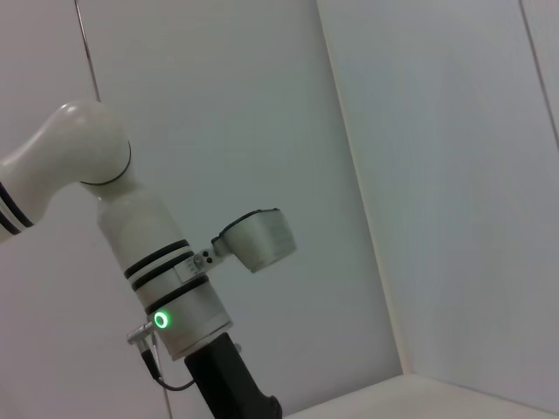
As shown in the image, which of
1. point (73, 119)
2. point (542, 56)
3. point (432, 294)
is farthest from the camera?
point (432, 294)

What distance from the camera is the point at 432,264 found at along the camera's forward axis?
31.75 inches

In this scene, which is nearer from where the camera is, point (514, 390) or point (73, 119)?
point (73, 119)

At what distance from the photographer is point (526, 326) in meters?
0.667

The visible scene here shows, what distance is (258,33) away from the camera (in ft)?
2.905

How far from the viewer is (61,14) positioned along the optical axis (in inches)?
30.51

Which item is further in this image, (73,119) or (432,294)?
(432,294)

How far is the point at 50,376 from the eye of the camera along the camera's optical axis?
0.733 metres

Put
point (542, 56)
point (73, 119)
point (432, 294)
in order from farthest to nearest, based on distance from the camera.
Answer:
point (432, 294) > point (542, 56) > point (73, 119)

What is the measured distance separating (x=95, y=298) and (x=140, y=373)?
0.418 ft

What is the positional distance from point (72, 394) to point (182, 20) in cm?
58.1

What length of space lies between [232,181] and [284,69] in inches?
8.46

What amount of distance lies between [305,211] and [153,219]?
0.470 metres

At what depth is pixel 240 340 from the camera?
83.4 cm

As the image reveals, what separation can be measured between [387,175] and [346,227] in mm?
118

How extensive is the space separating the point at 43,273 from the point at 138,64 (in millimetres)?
338

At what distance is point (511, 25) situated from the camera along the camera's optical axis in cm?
59.9

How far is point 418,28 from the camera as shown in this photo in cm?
73.7

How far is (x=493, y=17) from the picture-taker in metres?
0.619

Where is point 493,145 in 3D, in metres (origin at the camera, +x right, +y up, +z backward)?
(0.257, 0.081, -0.657)

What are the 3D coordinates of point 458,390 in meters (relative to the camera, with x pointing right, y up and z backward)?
(0.258, -0.269, -0.797)

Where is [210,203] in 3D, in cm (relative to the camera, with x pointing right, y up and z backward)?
(-11.8, 1.1, -83.4)

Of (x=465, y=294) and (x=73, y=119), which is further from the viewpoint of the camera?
(x=465, y=294)
